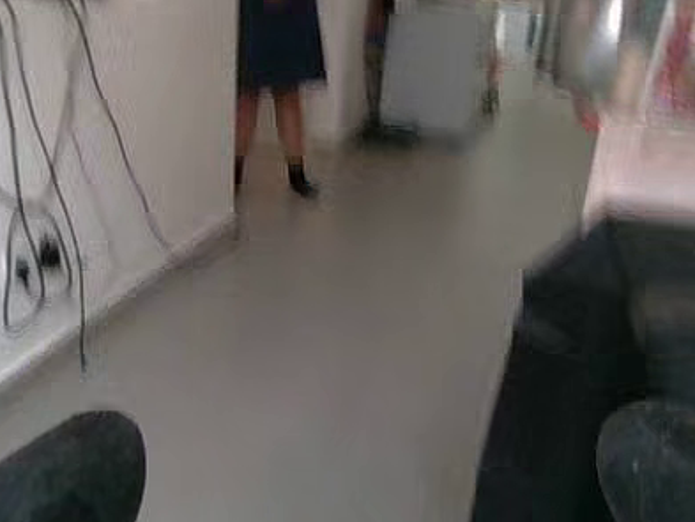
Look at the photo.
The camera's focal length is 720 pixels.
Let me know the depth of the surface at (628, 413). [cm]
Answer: 9.7 cm
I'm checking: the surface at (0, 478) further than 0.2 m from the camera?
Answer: no
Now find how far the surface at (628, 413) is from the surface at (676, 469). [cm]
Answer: 1.5 cm
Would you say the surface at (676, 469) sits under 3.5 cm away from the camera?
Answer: no
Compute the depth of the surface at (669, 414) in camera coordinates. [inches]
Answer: 3.6 in
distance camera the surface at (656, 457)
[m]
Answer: 0.086 m
